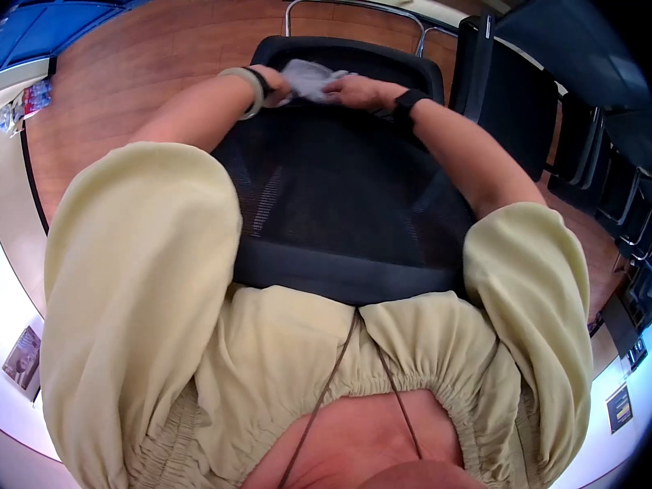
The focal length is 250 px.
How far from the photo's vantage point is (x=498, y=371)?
0.373 feet

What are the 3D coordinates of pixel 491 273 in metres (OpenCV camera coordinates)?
(0.121, 0.019, 0.152)

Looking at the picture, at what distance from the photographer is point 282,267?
0.611ft

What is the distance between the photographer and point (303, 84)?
40.1 cm

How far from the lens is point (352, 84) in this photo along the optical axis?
32.0 cm

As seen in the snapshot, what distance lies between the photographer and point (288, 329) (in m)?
0.142

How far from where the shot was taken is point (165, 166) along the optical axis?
124mm

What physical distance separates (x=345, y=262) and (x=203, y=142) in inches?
7.46

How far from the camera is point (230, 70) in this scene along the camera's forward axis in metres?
0.234

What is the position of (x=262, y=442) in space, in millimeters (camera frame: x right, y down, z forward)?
(-32, 108, 102)

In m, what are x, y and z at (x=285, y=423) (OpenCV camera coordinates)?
(-0.021, 0.104, 0.118)

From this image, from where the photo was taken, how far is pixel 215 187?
0.481ft

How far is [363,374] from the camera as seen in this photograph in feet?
0.476
